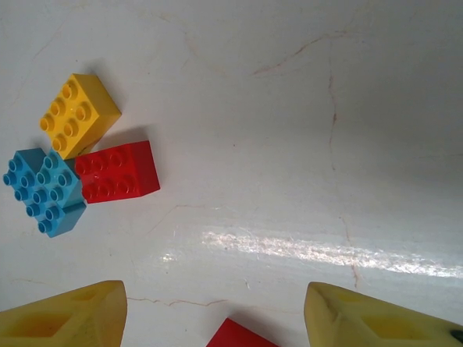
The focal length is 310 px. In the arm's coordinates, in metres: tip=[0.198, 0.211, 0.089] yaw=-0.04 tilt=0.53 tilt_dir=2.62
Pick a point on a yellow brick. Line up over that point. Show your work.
Yellow brick: at (79, 114)
Where the gripper would land: (283, 221)
Offset right in the picture ≈ -0.121 m
Offset up in the picture ≈ 0.054 m
Picture right, in the arm's axes = (cos(yaw), sin(yaw)) = (cos(-0.04), sin(-0.04)) = (0.999, -0.040)
Picture up, in the arm's axes = (-sin(yaw), cos(yaw)) = (0.040, 0.999)
Move = offset right × picture right + offset up × picture up = -0.121 × (0.999, -0.040) + 0.054 × (0.040, 0.999) = (-0.119, 0.059) m
New position = tip + move = (0.198, 0.211) + (-0.119, 0.059) = (0.079, 0.270) m
Length of the move = √((-0.119)² + 0.059²) = 0.133 m
Lined up before the move (within 0.02 m)? 0.133 ≥ 0.02, so no
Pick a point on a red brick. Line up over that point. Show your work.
Red brick: at (118, 171)
Where the gripper would land: (283, 221)
Offset right in the picture ≈ -0.096 m
Offset up in the picture ≈ 0.021 m
Picture right, in the arm's axes = (cos(yaw), sin(yaw)) = (cos(-0.04), sin(-0.04)) = (0.999, -0.040)
Picture up, in the arm's axes = (-sin(yaw), cos(yaw)) = (0.040, 0.999)
Move = offset right × picture right + offset up × picture up = -0.096 × (0.999, -0.040) + 0.021 × (0.040, 0.999) = (-0.095, 0.025) m
New position = tip + move = (0.198, 0.211) + (-0.095, 0.025) = (0.103, 0.236) m
Length of the move = √((-0.095)² + 0.025²) = 0.098 m
Lined up before the move (within 0.02 m)? 0.098 ≥ 0.02, so no
